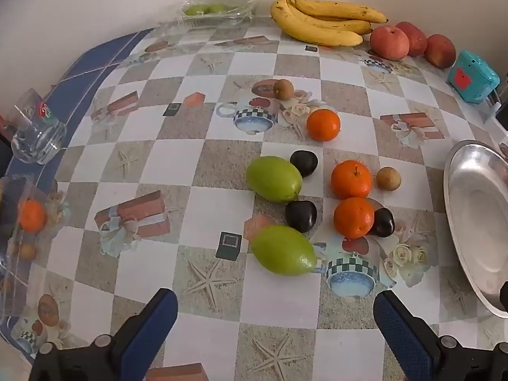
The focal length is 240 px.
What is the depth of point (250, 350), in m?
0.179
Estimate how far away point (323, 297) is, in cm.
19.5
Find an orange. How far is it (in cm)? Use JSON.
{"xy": [324, 122], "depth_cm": 22.4}
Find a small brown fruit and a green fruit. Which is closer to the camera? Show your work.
Small brown fruit: pixel (388, 178), depth ~ 21.4 cm
Green fruit: pixel (283, 251), depth ~ 17.7 cm
Comparison: 17.7 < 21.4
Closer to the camera: green fruit
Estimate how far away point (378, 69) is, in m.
0.301
